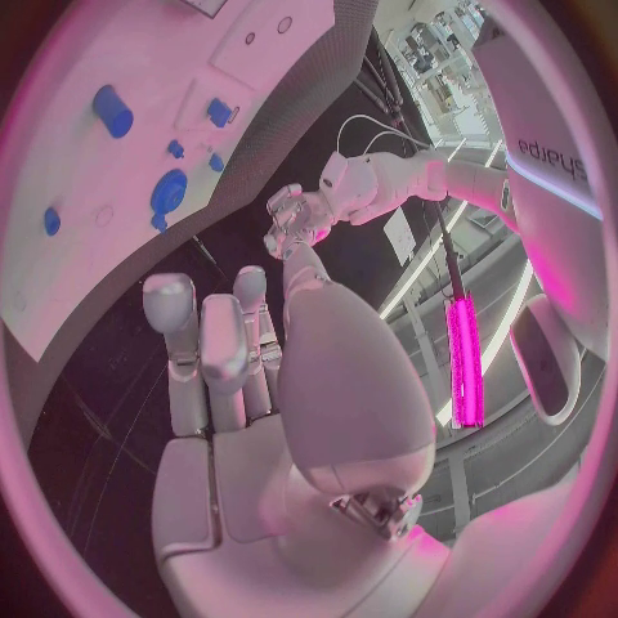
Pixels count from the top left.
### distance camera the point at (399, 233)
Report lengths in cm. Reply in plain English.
Looking through the camera, the point at (399, 233) is about 108.5 cm away.

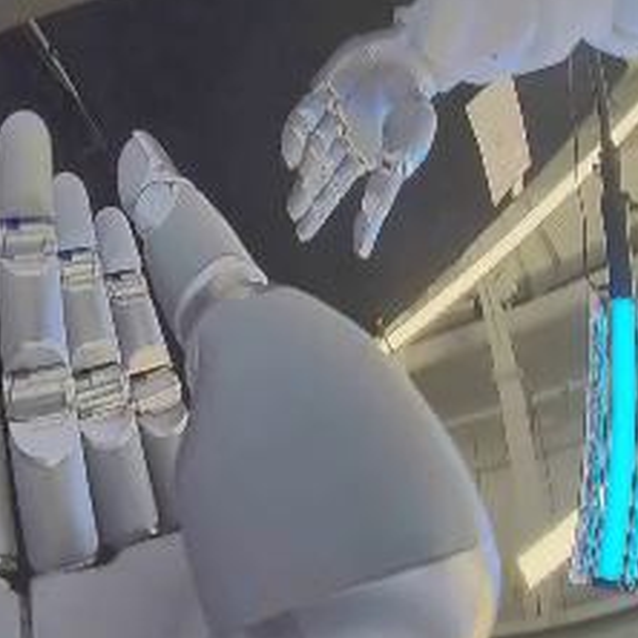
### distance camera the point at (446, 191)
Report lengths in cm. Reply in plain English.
Looking through the camera, the point at (446, 191) is about 120.0 cm away.

